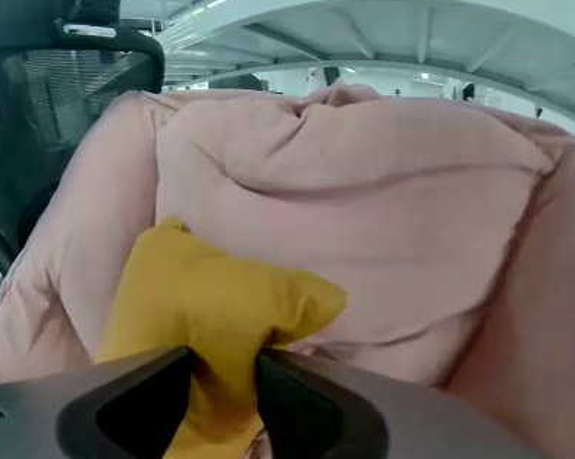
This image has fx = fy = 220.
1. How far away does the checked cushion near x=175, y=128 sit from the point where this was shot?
No checked cushion in view, so I can't say.
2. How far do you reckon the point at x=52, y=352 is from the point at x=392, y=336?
Measured point to point, the point at x=52, y=352 and the point at x=392, y=336 are 40.1 centimeters apart.
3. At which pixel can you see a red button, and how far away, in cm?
I can't spot any red button.
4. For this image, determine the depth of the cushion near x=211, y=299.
The cushion near x=211, y=299 lies at roughly 9.7 centimeters from the camera.
